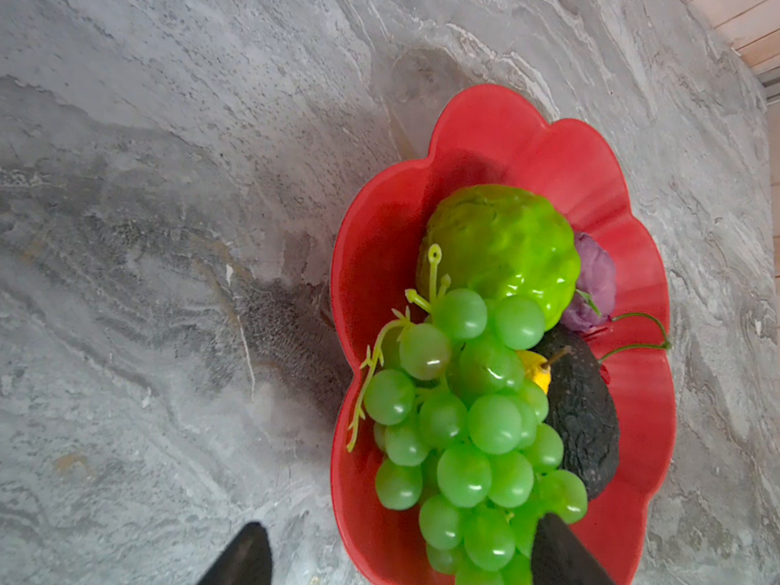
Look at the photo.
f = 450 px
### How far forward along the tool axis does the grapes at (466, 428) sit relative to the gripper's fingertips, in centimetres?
Approximately 5.7 centimetres.

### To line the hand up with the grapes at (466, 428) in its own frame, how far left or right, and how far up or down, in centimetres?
Go 2.4 centimetres to the right and 2.3 centimetres down.

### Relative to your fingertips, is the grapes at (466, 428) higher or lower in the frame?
The grapes at (466, 428) is higher in the frame.

